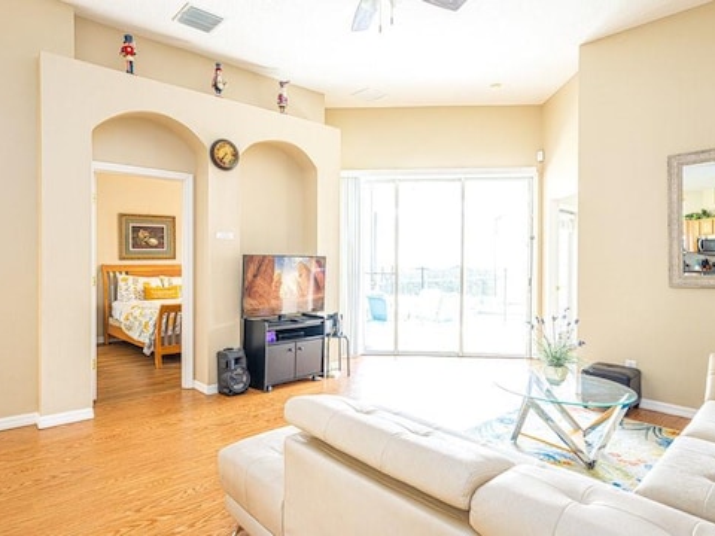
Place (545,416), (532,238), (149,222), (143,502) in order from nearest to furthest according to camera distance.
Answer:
(143,502) < (545,416) < (532,238) < (149,222)

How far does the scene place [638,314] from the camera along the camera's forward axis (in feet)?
14.0

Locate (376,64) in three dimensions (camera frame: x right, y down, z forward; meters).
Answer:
(0.19, -2.14, 5.04)

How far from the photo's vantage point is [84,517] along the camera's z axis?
236 centimetres

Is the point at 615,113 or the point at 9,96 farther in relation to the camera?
the point at 615,113

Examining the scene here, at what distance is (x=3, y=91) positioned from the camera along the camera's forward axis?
3.51 meters

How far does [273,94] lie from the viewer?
17.6 feet

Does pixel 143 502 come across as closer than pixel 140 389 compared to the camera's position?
Yes

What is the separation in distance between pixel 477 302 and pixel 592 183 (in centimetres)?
246

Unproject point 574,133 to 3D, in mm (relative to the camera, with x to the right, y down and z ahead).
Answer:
(2383, -1486, 5349)

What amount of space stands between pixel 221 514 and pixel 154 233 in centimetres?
632

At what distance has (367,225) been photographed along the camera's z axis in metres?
6.62

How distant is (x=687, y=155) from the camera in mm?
3917

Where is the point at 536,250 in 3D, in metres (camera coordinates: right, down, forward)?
(2.34, -0.22, 6.33)

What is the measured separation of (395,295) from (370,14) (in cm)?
410

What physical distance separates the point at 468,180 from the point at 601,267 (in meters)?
2.45

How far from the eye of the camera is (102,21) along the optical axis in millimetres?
4060

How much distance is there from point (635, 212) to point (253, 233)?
12.1 feet

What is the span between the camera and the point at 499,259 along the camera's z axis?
651 cm

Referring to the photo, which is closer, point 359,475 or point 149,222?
point 359,475

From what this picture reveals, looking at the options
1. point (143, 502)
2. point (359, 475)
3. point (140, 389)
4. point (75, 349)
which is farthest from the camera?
point (140, 389)

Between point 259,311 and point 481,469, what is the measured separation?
3886 mm

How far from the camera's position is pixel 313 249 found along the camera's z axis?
5.57 m
